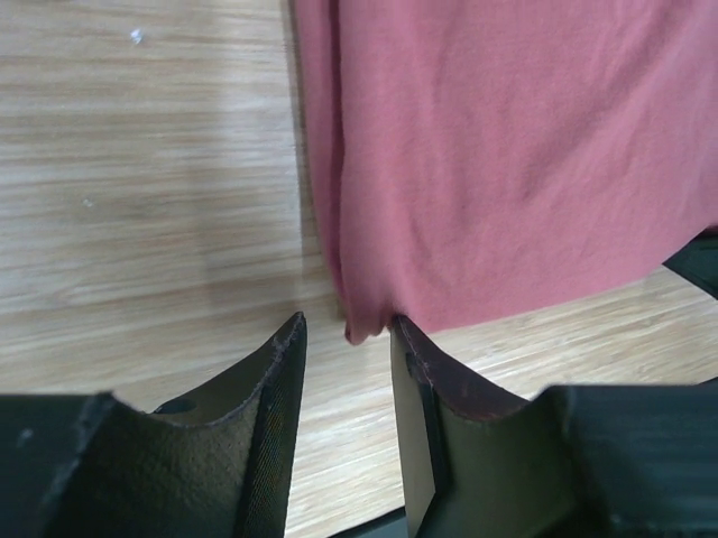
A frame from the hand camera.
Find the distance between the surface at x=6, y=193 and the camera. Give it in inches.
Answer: Its depth is about 4.2 in.
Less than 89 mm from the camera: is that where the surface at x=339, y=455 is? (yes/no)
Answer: no
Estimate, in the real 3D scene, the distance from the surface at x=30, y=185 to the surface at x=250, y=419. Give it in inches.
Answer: Close to 3.5 in.
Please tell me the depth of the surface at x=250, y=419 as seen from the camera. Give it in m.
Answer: Its depth is about 0.068 m.
